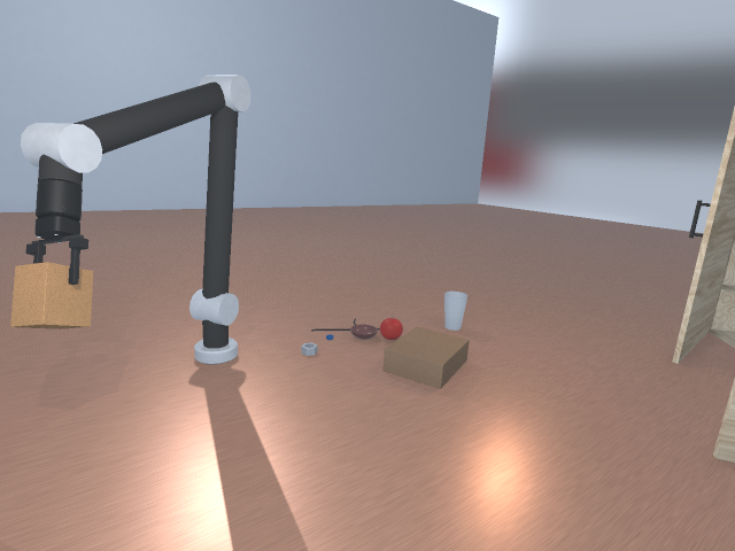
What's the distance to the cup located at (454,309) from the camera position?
Approximately 140.5 cm

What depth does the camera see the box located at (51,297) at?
Approximately 68.3 cm

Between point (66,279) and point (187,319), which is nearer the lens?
Point (66,279)

